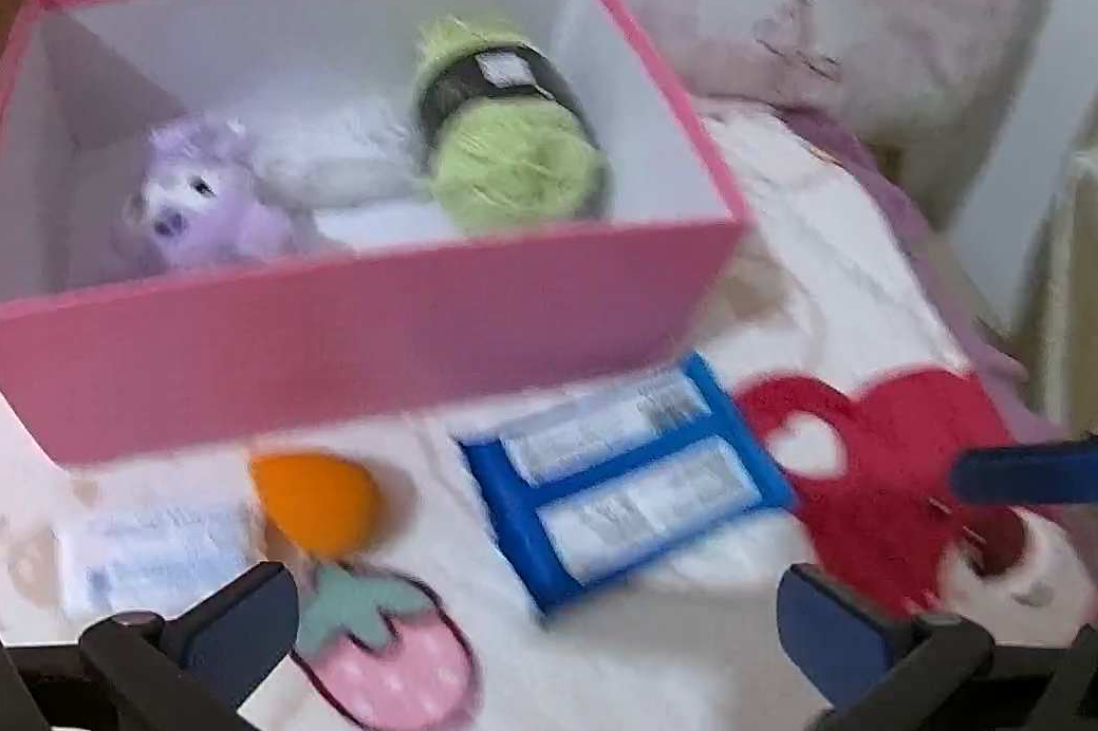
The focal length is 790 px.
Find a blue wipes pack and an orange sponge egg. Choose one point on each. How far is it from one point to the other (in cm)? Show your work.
Blue wipes pack: at (595, 486), depth: about 31.7 cm
Orange sponge egg: at (319, 501), depth: about 27.5 cm
Difference in the image plane: about 10.2 cm
Depth difference = 31.7 - 27.5 = 4.2 cm
Total distance = sqrt(difference in the image plane^2 + depth difference^2) = sqrt(10.2^2 + 4.2^2) = 11.0 cm
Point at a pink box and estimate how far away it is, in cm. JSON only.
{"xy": [196, 358], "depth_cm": 25.0}
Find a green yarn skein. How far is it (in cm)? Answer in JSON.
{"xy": [513, 162], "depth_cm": 33.8}
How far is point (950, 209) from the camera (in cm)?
87.9
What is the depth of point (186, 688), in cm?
7.7
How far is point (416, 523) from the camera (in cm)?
30.9
